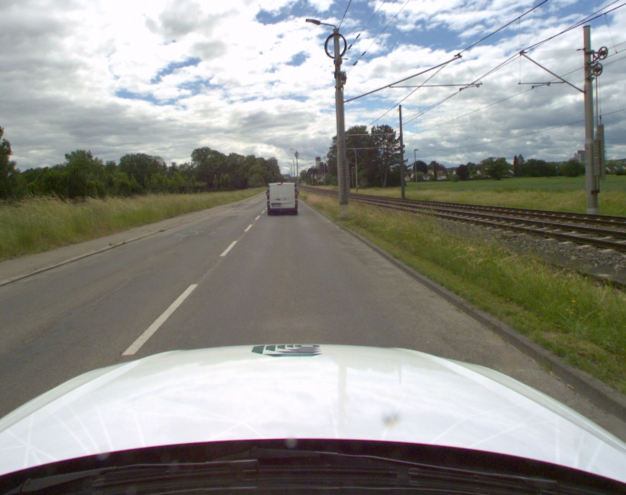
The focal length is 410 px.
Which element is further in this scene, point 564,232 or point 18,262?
point 564,232

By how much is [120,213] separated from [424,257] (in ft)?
51.9

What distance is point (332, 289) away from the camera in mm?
6598

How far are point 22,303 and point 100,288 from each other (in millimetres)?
1152

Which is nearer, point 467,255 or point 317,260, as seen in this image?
point 467,255

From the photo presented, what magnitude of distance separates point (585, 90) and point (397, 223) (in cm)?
1557

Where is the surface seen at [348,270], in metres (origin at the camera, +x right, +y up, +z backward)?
(0.62, -0.40, -8.10)

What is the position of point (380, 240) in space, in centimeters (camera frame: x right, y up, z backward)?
(177, 23, -1153)

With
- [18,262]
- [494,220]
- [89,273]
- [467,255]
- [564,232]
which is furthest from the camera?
[494,220]

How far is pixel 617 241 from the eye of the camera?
37.1 ft

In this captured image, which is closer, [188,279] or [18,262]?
[188,279]

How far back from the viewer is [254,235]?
47.9 feet

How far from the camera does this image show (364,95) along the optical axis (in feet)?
59.8

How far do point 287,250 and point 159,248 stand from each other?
3911mm

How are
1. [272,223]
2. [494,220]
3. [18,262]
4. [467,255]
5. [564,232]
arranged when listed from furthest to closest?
[272,223]
[494,220]
[564,232]
[18,262]
[467,255]

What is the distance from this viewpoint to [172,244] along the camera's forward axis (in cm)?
1257

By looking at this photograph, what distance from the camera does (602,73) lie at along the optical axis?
18.1 meters

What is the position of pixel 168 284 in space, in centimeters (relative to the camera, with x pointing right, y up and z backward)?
(-248, -61, -700)

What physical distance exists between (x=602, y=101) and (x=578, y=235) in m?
9.87

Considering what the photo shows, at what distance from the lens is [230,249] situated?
11.0 meters

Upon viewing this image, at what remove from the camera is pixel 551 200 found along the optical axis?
25019 millimetres

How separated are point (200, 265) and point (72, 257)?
4.12m

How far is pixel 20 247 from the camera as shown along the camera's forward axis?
10772mm
